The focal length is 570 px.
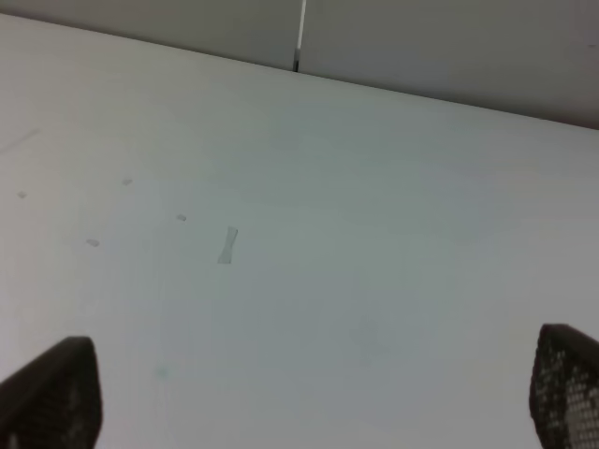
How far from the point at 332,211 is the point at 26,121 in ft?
1.01

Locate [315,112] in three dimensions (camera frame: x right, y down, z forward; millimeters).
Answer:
(16, -126, 631)

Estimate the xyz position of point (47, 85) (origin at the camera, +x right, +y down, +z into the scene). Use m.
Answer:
(-0.263, -0.146, 0.597)

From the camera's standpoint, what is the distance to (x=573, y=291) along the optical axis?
0.50 m

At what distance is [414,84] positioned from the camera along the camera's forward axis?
69.4cm

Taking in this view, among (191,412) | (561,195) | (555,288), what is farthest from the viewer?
(561,195)

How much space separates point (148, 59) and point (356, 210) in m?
0.31

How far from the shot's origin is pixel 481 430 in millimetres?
401

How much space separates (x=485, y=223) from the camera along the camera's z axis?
544 millimetres

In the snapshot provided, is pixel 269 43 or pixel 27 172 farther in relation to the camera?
pixel 269 43

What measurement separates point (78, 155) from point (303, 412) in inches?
12.43

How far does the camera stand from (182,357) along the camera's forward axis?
16.09 inches

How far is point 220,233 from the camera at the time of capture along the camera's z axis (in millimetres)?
490

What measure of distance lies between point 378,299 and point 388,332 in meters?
0.03

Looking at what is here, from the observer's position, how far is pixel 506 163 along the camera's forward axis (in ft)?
2.01

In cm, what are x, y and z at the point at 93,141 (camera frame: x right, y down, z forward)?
(-19.8, -8.1, 54.7)

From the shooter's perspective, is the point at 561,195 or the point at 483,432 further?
the point at 561,195

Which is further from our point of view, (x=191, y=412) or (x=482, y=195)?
(x=482, y=195)

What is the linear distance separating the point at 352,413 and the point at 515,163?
35.2 cm

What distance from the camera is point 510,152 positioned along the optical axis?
0.63m

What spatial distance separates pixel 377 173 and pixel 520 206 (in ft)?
0.47

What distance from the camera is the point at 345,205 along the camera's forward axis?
53.5 cm

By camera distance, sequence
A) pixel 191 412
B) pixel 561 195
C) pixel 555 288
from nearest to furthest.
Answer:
pixel 191 412, pixel 555 288, pixel 561 195
